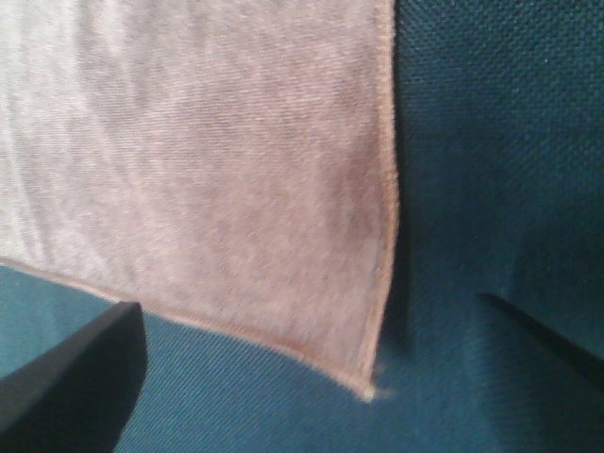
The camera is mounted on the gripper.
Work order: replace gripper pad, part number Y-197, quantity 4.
Depth order question: does point column 369, row 397 come after point column 552, row 32 going away from the camera? Yes or no?
yes
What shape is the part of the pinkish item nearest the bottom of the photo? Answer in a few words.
A pointed corner
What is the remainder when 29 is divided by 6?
The remainder is 5.
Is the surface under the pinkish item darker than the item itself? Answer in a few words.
Yes, it is darker.
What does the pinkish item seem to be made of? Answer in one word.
Fabric
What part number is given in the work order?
The part number is Y-197.
How far does the camera sit from point column 534, row 100? Give it in cm.
approximately 12.6 centimetres
Say how much deeper the towel at column 209, row 160 sits than point column 420, row 378. Give it in cm.
approximately 2.9 centimetres
